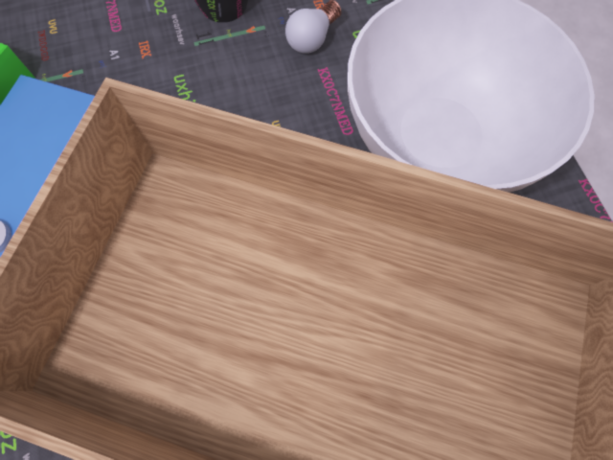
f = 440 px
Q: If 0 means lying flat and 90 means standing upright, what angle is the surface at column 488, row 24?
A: 73 degrees
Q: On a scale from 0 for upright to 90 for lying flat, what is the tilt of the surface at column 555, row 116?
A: 26 degrees
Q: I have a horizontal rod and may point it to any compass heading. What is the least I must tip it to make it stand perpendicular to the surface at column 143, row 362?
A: 90 degrees
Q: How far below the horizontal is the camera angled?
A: 70 degrees
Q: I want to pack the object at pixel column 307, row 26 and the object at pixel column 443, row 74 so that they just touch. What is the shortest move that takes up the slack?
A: 56 millimeters
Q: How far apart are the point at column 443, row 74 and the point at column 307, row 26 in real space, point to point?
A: 127 millimeters
